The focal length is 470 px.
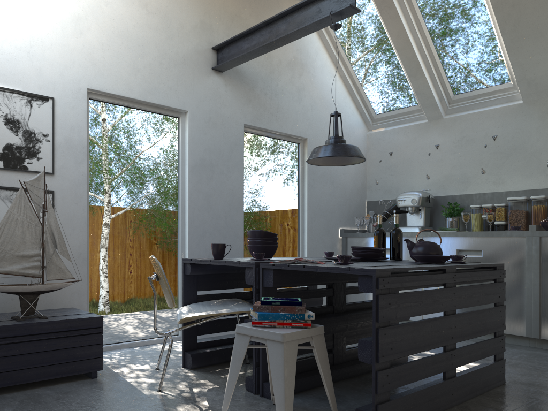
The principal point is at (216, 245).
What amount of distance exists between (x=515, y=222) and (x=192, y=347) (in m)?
3.51

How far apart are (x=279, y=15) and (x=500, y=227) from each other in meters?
3.04

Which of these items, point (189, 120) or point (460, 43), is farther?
point (460, 43)

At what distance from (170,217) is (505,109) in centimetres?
364

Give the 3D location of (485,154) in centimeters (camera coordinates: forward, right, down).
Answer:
(498, 288, -96)

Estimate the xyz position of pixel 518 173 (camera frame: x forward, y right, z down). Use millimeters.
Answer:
(4742, 3068, -733)

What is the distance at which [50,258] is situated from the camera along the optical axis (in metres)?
3.09

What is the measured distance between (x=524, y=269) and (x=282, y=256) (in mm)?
2277

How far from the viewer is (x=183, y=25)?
14.1ft

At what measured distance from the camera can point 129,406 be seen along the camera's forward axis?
8.43 feet

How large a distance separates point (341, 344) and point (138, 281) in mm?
1818

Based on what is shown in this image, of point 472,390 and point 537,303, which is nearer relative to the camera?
point 472,390

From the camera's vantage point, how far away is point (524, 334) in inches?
166

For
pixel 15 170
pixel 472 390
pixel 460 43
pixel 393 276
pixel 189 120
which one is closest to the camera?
pixel 393 276

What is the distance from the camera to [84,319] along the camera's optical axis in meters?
3.05

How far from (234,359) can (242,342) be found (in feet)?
0.34

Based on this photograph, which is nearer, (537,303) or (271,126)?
(537,303)

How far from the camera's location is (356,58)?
5.58m

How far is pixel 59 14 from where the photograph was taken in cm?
357

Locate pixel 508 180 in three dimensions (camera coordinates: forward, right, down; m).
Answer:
(4.82, 3.01, -0.67)

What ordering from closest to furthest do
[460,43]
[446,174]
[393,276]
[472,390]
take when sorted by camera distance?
[393,276]
[472,390]
[460,43]
[446,174]

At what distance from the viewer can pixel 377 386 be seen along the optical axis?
217cm

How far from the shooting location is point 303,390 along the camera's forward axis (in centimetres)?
286
